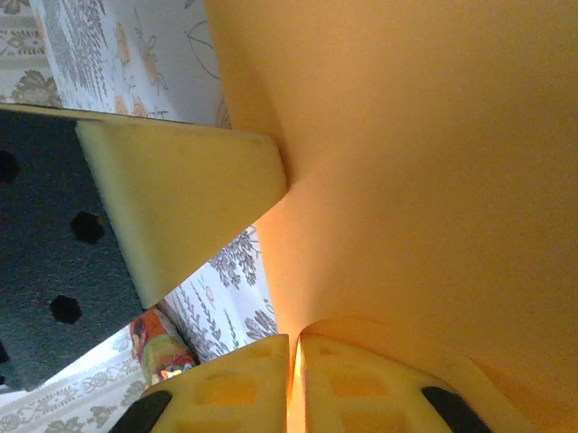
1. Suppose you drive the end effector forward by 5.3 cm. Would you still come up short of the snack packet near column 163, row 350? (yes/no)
Yes.
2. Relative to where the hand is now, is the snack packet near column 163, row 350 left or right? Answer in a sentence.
Aligning the TCP with the snack packet near column 163, row 350 requires a shift to the left.
